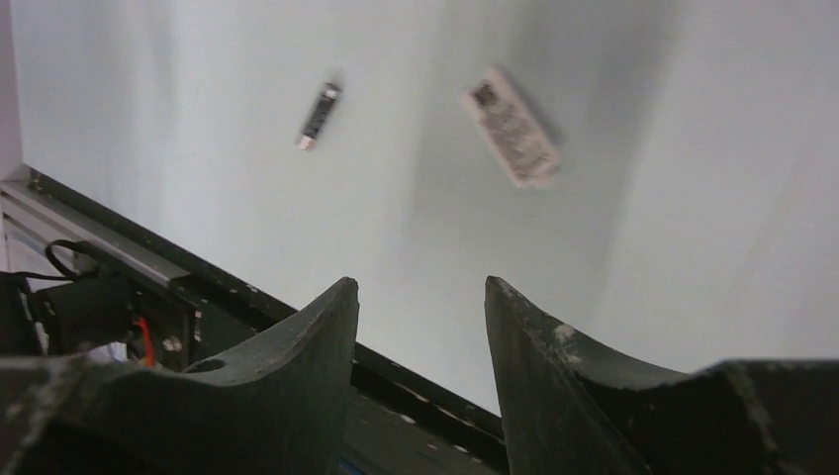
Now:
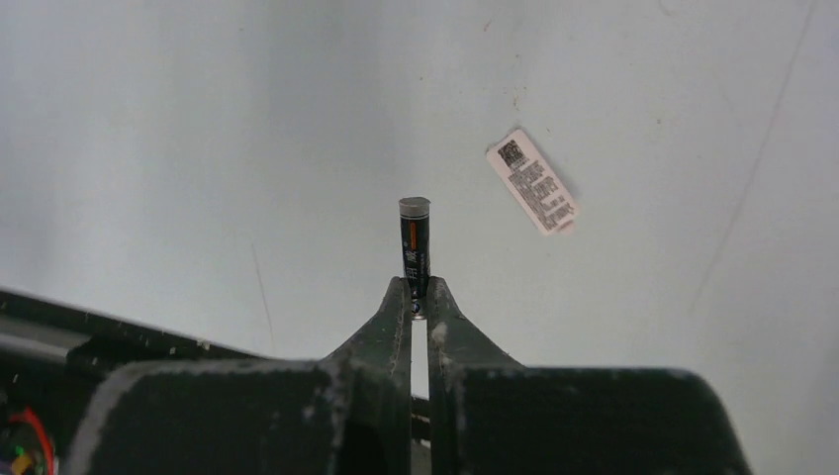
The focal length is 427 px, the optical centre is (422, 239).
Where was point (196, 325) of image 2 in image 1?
[244, 267]
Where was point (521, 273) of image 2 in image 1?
[500, 234]
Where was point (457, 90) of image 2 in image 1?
[432, 33]
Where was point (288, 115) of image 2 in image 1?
[301, 78]
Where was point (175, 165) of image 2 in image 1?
[232, 130]
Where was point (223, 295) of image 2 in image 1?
[260, 242]
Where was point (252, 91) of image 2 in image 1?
[278, 60]
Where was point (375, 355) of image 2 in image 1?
on the gripper
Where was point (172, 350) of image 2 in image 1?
[233, 290]
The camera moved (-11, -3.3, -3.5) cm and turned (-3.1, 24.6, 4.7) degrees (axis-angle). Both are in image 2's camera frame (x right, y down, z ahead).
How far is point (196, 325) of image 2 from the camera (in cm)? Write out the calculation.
In image 1: (244, 267)
Lens distortion: small
With the camera's turn undone = (244, 267) rotated by (3.1, -24.6, -4.7) degrees = (-34, 278)
Parallax in x = -34 - 196 = -230 px
Pixels from centre = -34 - 422 = -456 px
Depth = (focal length × move right - pixels from centre × move ahead) / parallax = (427 × (-11) - (-456) × (-3.5)) / (-230) = (-4697 - 1596) / (-230) = -6293 / (-230) = 27.4 cm
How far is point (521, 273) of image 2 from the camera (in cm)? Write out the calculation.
In image 1: (500, 234)
Lens distortion: small
With the camera's turn undone = (500, 234) rotated by (3.1, -24.6, -4.7) degrees = (312, 211)
Parallax in x = 312 - 521 = -209 px
Pixels from centre = 312 - 422 = -110 px
Depth = (focal length × move right - pixels from centre × move ahead) / parallax = (427 × (-11) - (-110) × (-3.5)) / (-209) = (-4697 - 385) / (-209) = -5082 / (-209) = 24.3 cm
